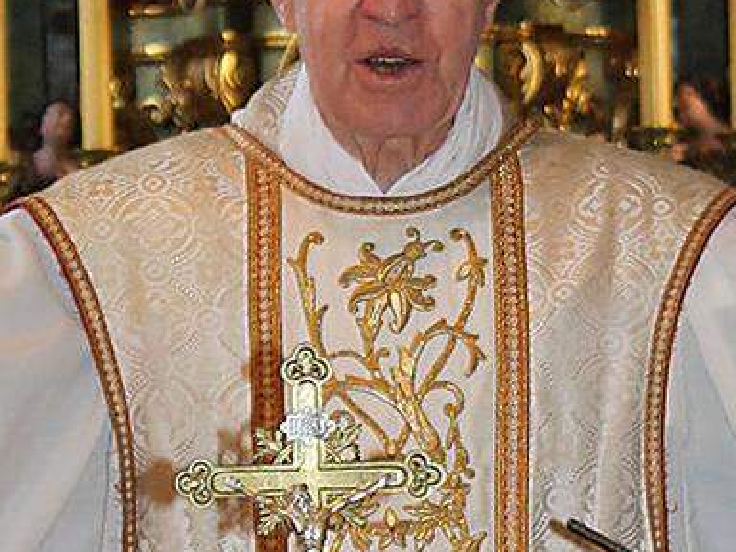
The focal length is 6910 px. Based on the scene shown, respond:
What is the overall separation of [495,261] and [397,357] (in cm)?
17

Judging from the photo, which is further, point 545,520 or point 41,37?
point 41,37

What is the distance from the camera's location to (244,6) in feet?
41.8

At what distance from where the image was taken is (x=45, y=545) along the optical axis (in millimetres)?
7599

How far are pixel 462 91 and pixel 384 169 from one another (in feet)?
0.97

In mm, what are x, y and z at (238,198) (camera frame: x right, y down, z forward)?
(-150, -90, 7999)

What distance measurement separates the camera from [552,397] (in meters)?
7.76

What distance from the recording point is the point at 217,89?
12.6m

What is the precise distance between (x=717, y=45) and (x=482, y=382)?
224 inches

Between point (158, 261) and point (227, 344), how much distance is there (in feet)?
0.50

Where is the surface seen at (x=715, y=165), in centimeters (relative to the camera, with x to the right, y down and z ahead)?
(65, -21, 1301)

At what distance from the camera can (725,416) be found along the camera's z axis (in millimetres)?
7699

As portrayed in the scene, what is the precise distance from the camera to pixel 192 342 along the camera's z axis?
7.78 metres

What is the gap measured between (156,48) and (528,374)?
5094mm

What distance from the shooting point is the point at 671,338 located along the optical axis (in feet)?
25.3

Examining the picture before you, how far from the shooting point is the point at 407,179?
801 cm

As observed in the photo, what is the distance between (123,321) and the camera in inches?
305

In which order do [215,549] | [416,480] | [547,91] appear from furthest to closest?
[547,91] > [215,549] > [416,480]

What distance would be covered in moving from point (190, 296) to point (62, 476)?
336 mm

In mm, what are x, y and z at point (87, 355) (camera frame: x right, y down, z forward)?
(-314, 89, 7728)

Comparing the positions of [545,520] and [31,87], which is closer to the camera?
[545,520]

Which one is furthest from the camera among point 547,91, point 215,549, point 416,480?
point 547,91
